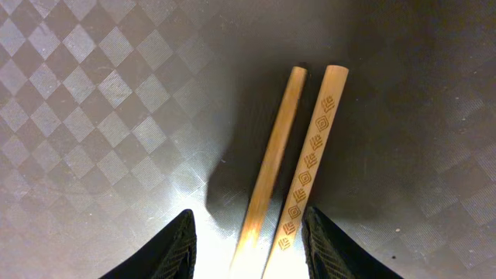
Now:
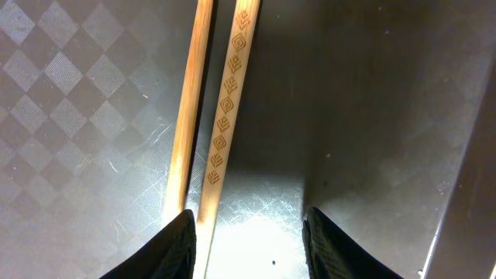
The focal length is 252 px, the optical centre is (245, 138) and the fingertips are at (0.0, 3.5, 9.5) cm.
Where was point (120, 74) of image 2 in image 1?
[202, 140]
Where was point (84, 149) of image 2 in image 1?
[158, 204]
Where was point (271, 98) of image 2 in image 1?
[348, 175]
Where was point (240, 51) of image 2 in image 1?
[323, 131]
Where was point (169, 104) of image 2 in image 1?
[245, 169]
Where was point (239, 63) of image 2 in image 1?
[321, 142]
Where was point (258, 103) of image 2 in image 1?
[334, 179]
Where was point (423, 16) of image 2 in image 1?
out of view
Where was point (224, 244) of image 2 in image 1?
out of view
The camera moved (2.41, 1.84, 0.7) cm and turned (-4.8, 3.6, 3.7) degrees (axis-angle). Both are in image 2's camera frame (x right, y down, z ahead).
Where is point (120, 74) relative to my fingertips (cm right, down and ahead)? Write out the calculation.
Match in image 1: (202, 140)
Lens distortion: small
With the camera's turn undone = (202, 140) rotated by (4.8, -3.6, -3.7) degrees = (185, 122)
Disparity in x = 185 - 120 = 65 px
Pixels from centre = 185 - 245 = -60 px
Depth = (focal length * move right - pixels from centre * move ahead) / disparity = (252 * 2.41 - (-60) * 0.7) / 65 = (607.32 - (-42)) / 65 = 649.32 / 65 = 10.0 cm
Right of the camera = (x - centre x) * depth / focal length = (120 - 245) * 10.0 / 252 = -5.0 cm
Down from the camera = (y - centre y) * depth / focal length = (74 - 138) * 10.0 / 252 = -2.5 cm
From the fingertips = (right, down, depth) - fingertips = (-5.0, -2.5, 10.0) - (0.0, 3.5, 9.5) = (-5.0, -6.0, 0.5) cm
Between the fingers? no
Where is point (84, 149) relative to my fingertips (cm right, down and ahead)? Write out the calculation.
Match in image 1: (158, 204)
Lens distortion: small
With the camera's turn undone = (158, 204) rotated by (4.8, -3.6, -3.7) degrees = (146, 189)
Disparity in x = 146 - 84 = 62 px
Pixels from centre = 146 - 245 = -99 px
Depth = (focal length * move right - pixels from centre * move ahead) / disparity = (252 * 2.41 - (-99) * 0.7) / 62 = (607.32 - (-69.3)) / 62 = 676.62 / 62 = 10.9 cm
Right of the camera = (x - centre x) * depth / focal length = (84 - 245) * 10.9 / 252 = -7.0 cm
Down from the camera = (y - centre y) * depth / focal length = (149 - 138) * 10.9 / 252 = 0.5 cm
From the fingertips = (right, down, depth) - fingertips = (-7.0, 0.5, 10.9) - (0.0, 3.5, 9.5) = (-7.0, -3.0, 1.4) cm
Between the fingers? no
